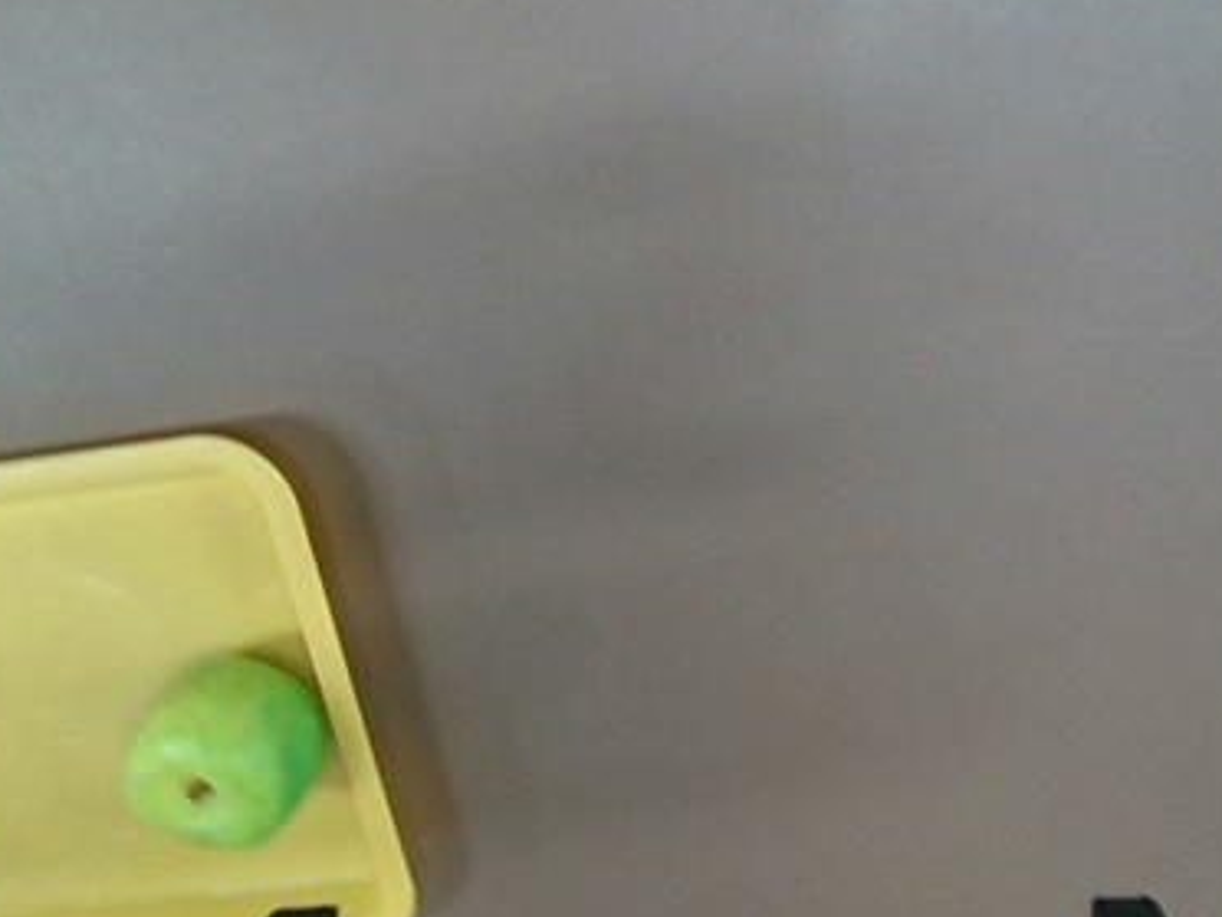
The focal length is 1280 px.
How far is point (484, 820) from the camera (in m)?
0.615
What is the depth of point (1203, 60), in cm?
48.5
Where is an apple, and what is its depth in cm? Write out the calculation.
Location: (228, 751)
Endpoints: (174, 834), (281, 672)
Size in the image = √((281 - 174)² + (834 - 672)²) = 194 px
Actual size ≈ 7.9 cm
Distance from the camera = focal length × actual size / size in the image = 1280 × 7.9 / 194 = 52.1 cm
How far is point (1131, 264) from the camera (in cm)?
51.2
